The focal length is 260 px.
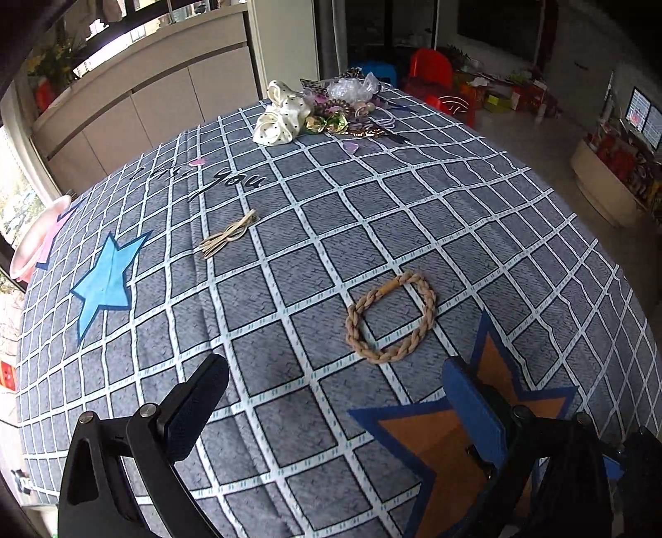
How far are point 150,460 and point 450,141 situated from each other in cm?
37.6

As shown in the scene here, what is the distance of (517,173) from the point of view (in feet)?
0.757

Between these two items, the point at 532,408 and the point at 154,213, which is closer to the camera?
the point at 532,408

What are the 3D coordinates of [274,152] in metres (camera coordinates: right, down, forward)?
(-0.065, -0.143, 0.248)

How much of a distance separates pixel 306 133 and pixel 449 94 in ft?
4.402

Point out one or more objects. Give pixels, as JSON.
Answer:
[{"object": "braided ring", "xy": [391, 317]}]

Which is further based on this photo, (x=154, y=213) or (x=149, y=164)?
(x=149, y=164)

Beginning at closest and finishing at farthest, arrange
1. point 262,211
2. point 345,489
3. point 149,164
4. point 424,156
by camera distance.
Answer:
point 345,489 < point 262,211 < point 424,156 < point 149,164

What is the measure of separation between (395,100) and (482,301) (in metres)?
0.378

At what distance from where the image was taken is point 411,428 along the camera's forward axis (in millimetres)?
114

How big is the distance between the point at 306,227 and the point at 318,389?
0.378 feet

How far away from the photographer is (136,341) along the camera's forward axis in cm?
14.2

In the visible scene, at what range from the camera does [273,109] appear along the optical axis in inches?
10.32

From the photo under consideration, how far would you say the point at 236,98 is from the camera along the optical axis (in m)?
0.906

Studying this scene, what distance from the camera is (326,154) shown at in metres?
0.241

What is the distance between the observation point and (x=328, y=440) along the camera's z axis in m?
0.113

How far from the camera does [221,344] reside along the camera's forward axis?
0.463 ft

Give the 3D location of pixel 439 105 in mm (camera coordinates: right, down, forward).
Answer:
(557, -946, 1032)
